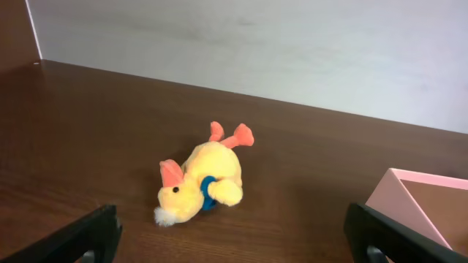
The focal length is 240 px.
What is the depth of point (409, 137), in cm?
54.8
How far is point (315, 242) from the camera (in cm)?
27.6
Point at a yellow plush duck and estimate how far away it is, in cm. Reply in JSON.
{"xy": [202, 183], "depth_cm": 26.9}
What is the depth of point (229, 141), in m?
0.384
